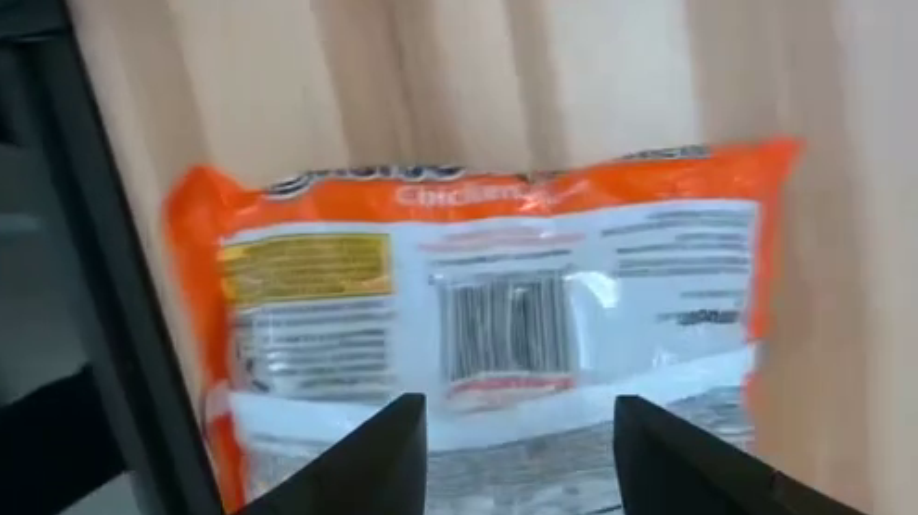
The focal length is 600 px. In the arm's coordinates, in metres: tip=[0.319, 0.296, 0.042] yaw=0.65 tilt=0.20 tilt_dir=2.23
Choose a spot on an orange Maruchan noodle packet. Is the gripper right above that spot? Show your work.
Orange Maruchan noodle packet: at (503, 334)
Spot straight below the gripper: (514, 382)
Offset right in the image ≈ -0.003 m
Offset up in the image ≈ 0.011 m
Image right, in the arm's axes = (cos(yaw), sin(yaw)) = (cos(0.65), sin(0.65)) = (0.796, 0.605)
Image up, in the arm's axes = (-sin(yaw), cos(yaw)) = (-0.605, 0.796)
Move = offset right × image right + offset up × image up = -0.003 × (0.796, 0.605) + 0.011 × (-0.605, 0.796) = (-0.009, 0.007) m
Target = tip + move = (0.319, 0.296) + (-0.009, 0.007) = (0.310, 0.303) m
Distance to move = √((-0.009)² + 0.007²) = 0.011 m
Lined up (within 0.02 m)? 0.011 < 0.02, so yes
